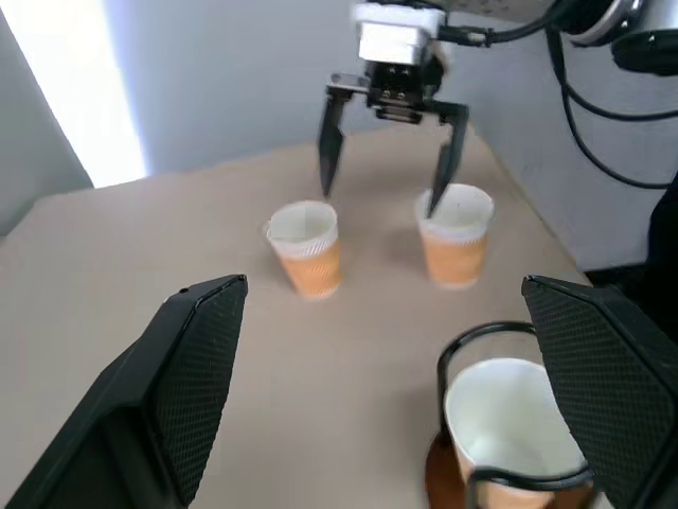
lens-to-pixel (455, 408) distance ... 238 mm.
depth order pixel (67, 159) vs pixel (428, 304) - farther ... Pixel (67, 159).
point-to-point distance pixel (194, 454)–pixel (455, 408) ... 197 mm.
pixel (537, 237) distance from viewpoint ... 435 mm.
